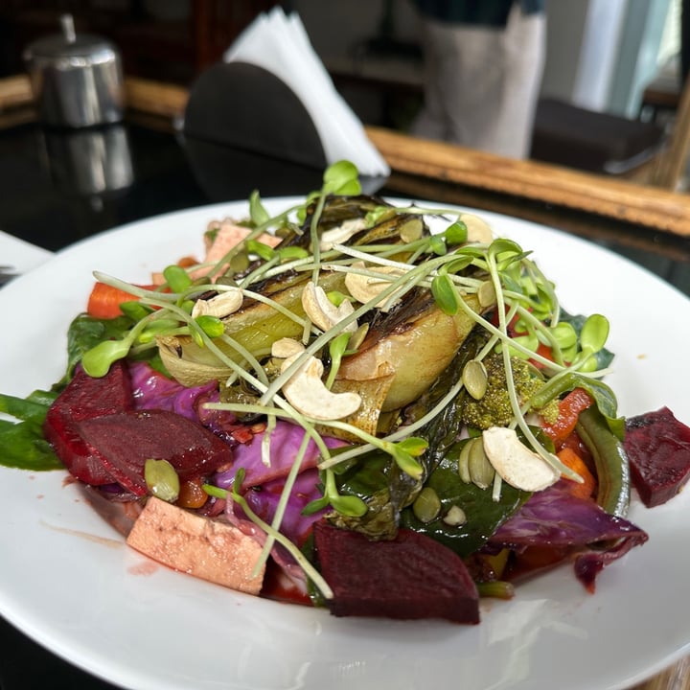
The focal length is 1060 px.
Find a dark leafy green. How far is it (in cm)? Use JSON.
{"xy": [470, 505], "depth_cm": 36.6}
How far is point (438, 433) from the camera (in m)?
0.38
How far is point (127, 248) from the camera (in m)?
0.52
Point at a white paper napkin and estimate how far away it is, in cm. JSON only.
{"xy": [308, 85], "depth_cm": 65.8}
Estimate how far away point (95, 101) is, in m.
0.75
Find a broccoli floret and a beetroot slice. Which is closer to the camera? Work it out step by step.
Broccoli floret: pixel (499, 397), depth ≈ 37.9 cm
Beetroot slice: pixel (395, 576), depth ≈ 33.7 cm
Depths: 33.7 < 37.9
Closer to the camera: beetroot slice
